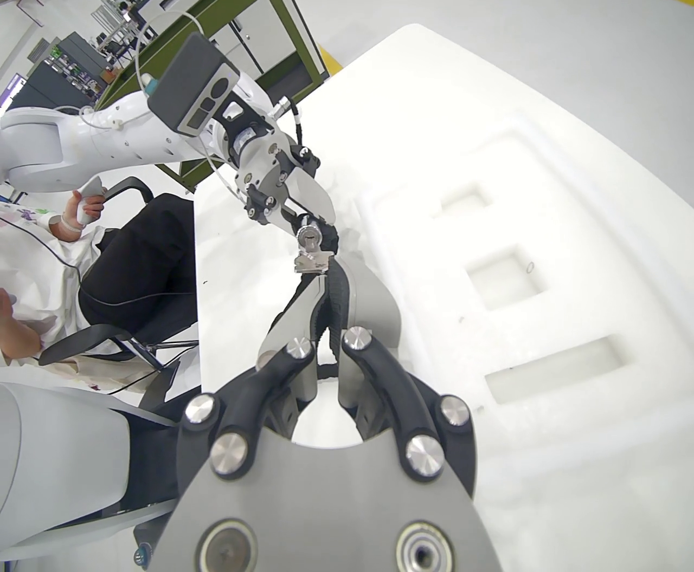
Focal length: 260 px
Say the depth of the spot at (390, 231). 28.7 cm.
Of the two, the spot at (448, 228) and the spot at (348, 514), which is closest to the camera? The spot at (348, 514).
Is the gap between the camera and the white foam tray @ (504, 282) smaller than 50 cm? Answer yes or no. Yes.
Which is nearer in depth, the spot at (255, 373) or the spot at (279, 54)? The spot at (255, 373).
Report the depth value at the spot at (480, 419). 19.4 cm.
